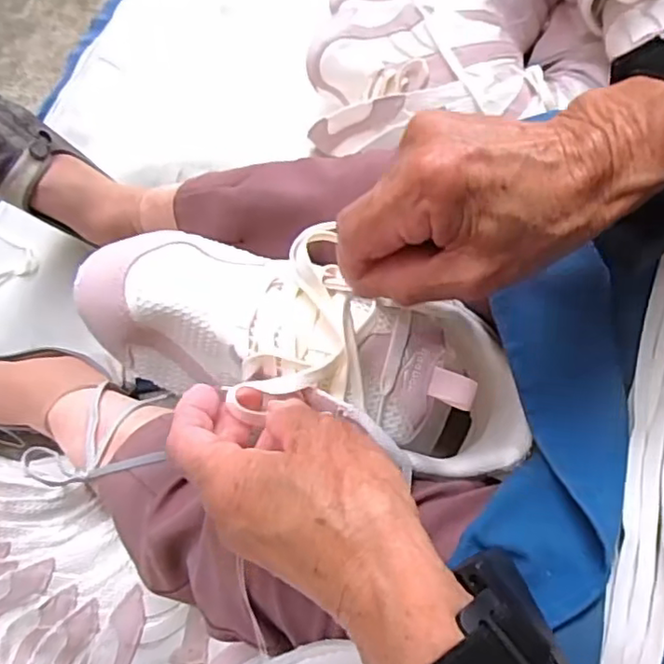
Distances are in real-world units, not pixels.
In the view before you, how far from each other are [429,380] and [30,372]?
43.5cm

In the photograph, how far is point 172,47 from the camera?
2.796 feet

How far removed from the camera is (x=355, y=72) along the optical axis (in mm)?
686

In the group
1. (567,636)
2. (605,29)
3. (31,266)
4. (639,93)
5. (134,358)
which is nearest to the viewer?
(639,93)

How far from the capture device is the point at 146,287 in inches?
12.57

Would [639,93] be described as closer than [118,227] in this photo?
Yes

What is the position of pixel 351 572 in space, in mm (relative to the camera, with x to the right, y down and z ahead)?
(6, 78, 199)

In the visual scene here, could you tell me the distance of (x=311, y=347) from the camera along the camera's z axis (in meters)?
0.31

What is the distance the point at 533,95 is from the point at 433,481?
1.478 ft

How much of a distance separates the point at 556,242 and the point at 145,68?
0.75 meters

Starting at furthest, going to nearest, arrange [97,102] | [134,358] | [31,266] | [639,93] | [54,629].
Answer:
[97,102]
[31,266]
[54,629]
[134,358]
[639,93]

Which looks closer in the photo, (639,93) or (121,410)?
(639,93)

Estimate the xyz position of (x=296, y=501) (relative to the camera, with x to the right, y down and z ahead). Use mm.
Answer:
(-12, 59, 214)

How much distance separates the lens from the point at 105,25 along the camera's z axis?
0.84 m

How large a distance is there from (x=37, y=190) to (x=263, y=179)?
28.5 cm

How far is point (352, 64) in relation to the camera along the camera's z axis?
2.243 ft

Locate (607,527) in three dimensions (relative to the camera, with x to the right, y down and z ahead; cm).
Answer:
(12.8, 9.1, 28.2)

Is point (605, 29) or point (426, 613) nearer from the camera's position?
point (426, 613)

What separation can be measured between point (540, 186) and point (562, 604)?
0.18 meters

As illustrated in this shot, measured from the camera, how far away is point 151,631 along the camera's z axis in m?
0.48

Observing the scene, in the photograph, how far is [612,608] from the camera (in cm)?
27.5

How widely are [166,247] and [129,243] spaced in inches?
0.87

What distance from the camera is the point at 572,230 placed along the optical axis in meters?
0.23
